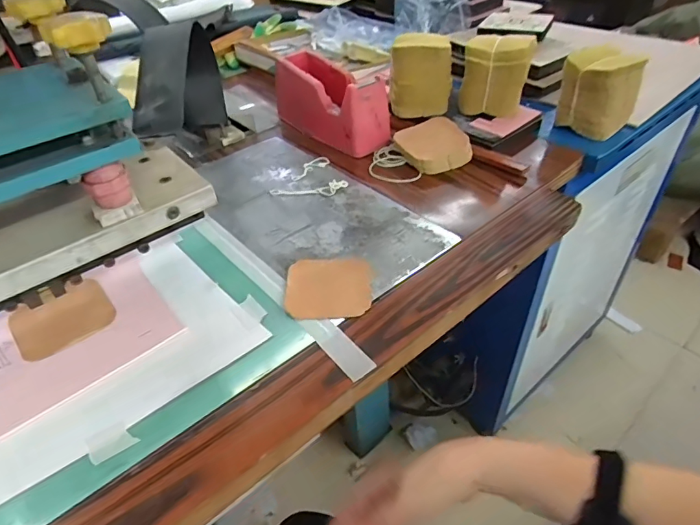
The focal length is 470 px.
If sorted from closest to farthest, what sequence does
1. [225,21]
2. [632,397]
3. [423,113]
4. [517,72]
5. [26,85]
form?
1. [26,85]
2. [517,72]
3. [423,113]
4. [225,21]
5. [632,397]

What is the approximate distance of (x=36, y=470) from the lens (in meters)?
0.32

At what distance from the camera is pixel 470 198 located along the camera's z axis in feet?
1.80

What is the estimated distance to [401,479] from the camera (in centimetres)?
39.1

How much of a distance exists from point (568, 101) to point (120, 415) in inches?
25.21

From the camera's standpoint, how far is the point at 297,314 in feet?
1.39

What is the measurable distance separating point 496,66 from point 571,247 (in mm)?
737

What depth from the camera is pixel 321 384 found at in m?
0.37

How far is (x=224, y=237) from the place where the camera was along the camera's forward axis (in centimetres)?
51.2

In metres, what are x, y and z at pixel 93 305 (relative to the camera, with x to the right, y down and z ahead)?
(-0.243, 0.041, 0.441)

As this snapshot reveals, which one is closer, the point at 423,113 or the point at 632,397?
the point at 423,113

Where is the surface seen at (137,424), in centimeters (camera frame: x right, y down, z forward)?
(-15.8, 12.1, 34.6)

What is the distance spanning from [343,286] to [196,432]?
178mm

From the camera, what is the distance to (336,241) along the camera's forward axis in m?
0.50

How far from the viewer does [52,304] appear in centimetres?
44.2

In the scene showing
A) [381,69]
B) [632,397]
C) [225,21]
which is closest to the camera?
[381,69]

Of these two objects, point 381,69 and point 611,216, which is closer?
point 381,69

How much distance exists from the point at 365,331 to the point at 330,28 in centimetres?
72.1

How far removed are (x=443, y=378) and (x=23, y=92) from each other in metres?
0.90

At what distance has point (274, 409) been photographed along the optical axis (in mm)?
351

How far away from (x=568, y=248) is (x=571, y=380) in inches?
17.09

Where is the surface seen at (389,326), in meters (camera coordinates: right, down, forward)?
(0.034, 0.057, 0.409)

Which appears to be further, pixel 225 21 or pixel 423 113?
pixel 225 21
